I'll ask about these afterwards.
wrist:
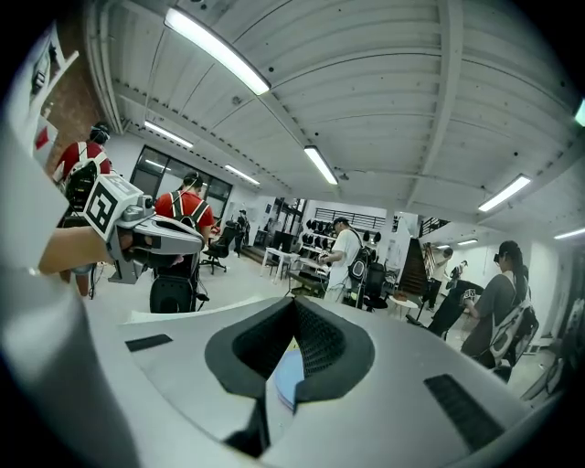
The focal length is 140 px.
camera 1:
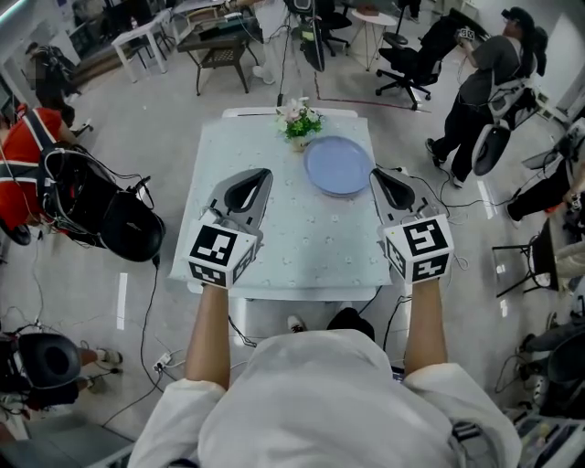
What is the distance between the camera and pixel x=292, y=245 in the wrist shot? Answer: 3.50 metres
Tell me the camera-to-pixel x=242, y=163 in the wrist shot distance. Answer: 3.41 metres
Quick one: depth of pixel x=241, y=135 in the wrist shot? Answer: 2.47 metres
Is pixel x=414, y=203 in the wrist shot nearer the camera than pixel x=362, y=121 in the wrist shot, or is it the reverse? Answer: pixel x=362, y=121 in the wrist shot
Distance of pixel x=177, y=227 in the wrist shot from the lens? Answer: 0.20 metres
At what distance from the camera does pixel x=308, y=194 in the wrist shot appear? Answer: 4.72 metres
